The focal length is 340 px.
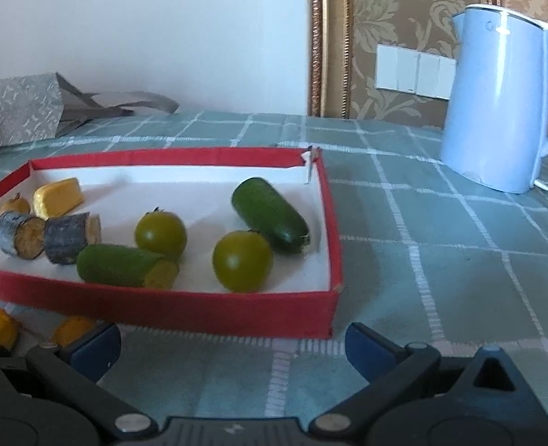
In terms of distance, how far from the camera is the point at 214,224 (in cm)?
26.1

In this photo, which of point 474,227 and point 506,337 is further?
point 474,227

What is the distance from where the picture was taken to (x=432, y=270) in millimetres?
227

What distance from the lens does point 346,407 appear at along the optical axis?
2.42 inches

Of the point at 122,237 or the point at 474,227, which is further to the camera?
the point at 474,227

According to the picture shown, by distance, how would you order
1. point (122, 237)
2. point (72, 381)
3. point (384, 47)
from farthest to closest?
point (384, 47) → point (122, 237) → point (72, 381)

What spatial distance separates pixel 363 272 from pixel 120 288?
0.154 meters

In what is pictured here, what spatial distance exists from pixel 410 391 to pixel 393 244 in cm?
19.5

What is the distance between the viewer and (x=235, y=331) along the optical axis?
0.551 feet

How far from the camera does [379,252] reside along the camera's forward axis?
0.804ft

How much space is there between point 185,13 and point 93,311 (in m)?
0.715

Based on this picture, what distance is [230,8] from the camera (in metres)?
0.638

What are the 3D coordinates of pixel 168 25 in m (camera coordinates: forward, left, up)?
(0.658, 0.225, 0.455)

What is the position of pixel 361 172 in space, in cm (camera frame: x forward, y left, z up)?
(37.5, -10.0, 5.7)

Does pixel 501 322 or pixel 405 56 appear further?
pixel 405 56

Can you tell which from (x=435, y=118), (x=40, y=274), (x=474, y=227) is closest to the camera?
(x=40, y=274)

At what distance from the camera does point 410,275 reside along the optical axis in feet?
0.730

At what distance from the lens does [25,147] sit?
18.37 inches

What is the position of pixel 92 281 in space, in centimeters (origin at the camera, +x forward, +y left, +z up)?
(17.5, 10.4, -3.3)

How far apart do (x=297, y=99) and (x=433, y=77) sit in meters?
0.308

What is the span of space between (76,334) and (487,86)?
0.479 meters

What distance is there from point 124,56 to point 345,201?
0.683m

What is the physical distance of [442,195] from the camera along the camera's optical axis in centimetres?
33.8
